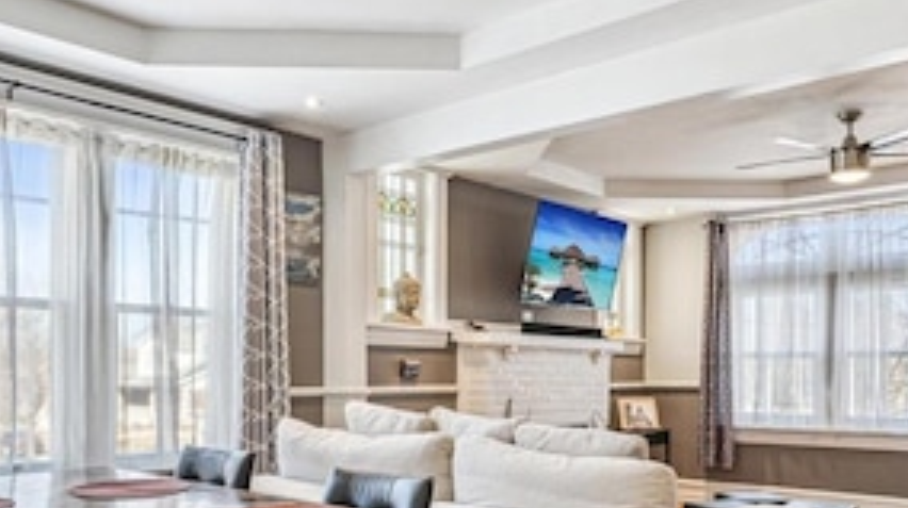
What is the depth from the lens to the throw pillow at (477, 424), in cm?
381.9
